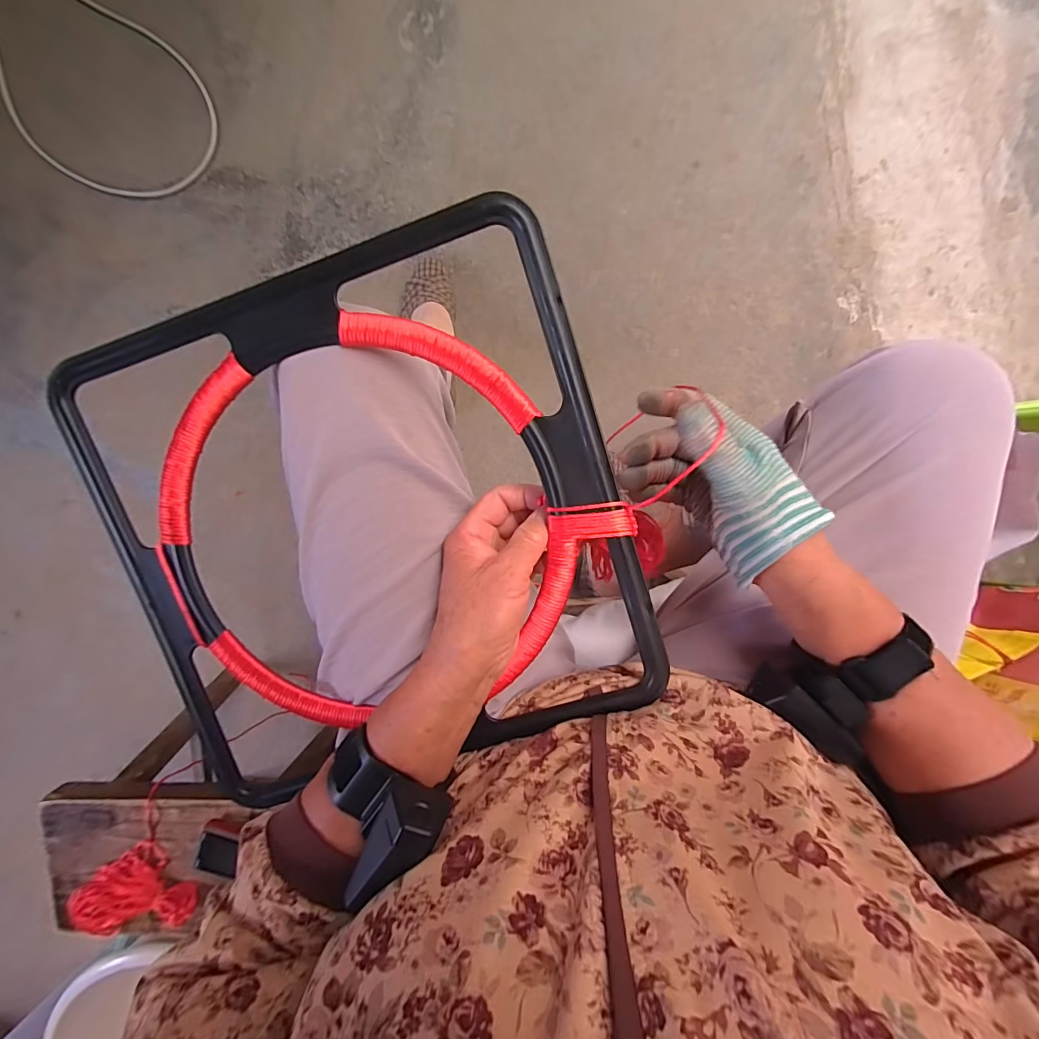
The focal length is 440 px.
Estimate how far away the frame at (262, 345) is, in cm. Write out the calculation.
Endpoints: (311, 261), (476, 750)
True size ≈ 33.9 cm
Size in the image = √((476 - 311)² + (750 - 261)²) = 516 px
Depth = focal length × true size / size in the image = 440 × 33.9 / 516 = 28.9 cm
